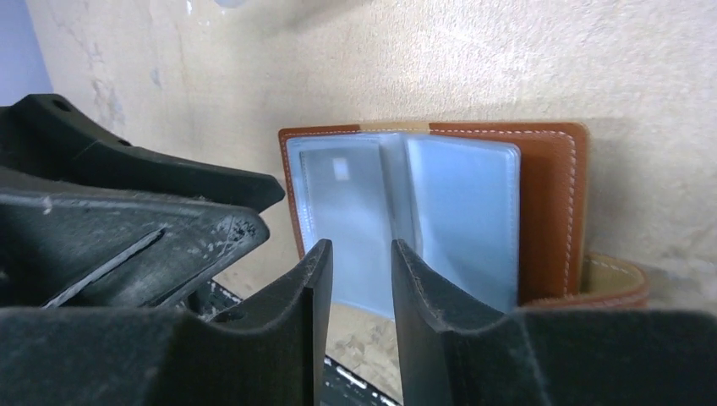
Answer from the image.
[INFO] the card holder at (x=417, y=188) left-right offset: right: 2 cm
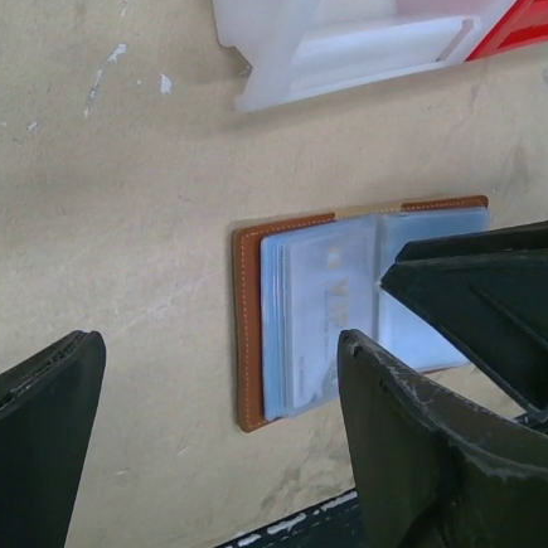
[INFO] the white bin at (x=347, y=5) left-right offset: right: 5 cm
